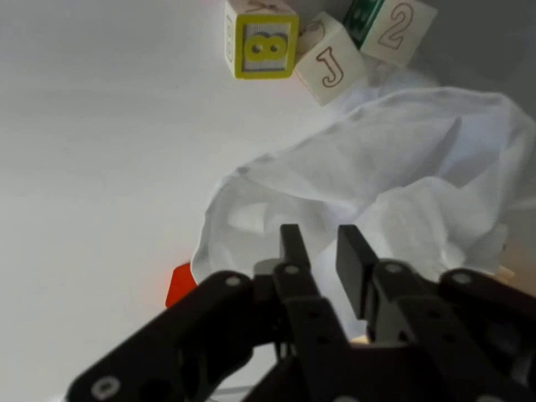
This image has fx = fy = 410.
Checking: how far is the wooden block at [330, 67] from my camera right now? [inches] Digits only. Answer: 8.1
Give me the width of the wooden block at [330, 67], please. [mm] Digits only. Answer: 30
